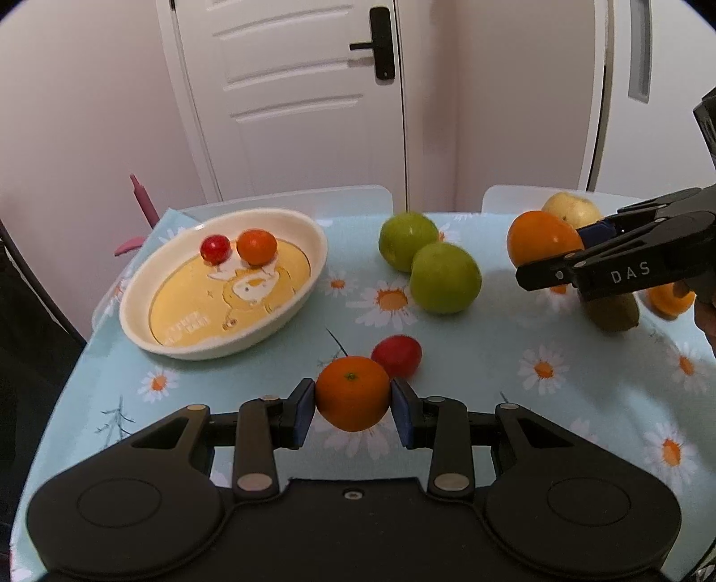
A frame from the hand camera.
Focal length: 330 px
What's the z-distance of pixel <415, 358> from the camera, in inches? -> 8.1 in
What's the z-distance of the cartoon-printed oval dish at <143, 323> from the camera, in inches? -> 10.3 in
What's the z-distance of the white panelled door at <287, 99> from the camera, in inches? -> 39.2 in
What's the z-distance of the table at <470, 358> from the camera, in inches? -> 8.8 in
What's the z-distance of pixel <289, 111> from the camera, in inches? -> 40.5 in
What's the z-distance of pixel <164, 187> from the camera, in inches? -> 38.3 in
